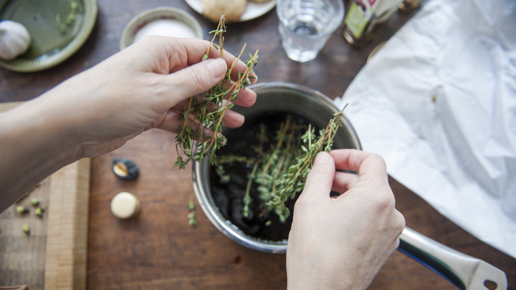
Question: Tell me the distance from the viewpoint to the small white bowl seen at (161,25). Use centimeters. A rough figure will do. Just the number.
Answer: 49

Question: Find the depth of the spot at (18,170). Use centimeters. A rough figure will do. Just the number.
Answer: 30

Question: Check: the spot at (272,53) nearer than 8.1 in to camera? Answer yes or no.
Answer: No

